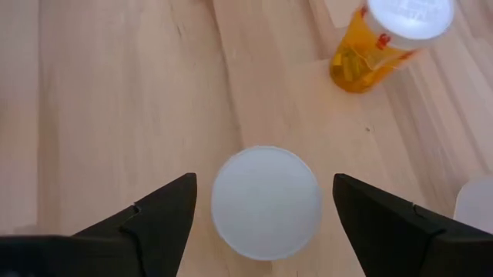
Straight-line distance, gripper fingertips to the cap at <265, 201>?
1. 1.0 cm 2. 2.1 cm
1
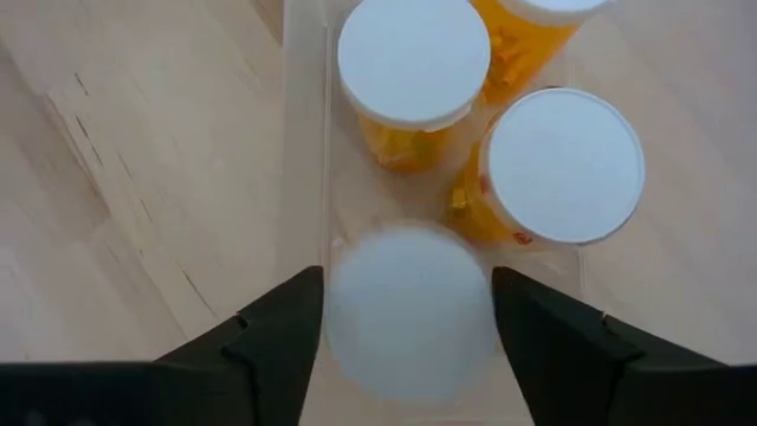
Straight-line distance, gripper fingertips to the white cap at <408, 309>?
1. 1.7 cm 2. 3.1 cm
1
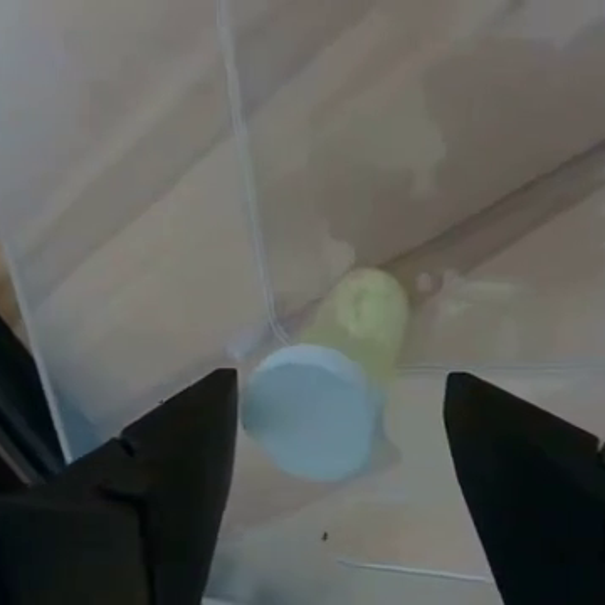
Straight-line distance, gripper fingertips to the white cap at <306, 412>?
1.0 cm.
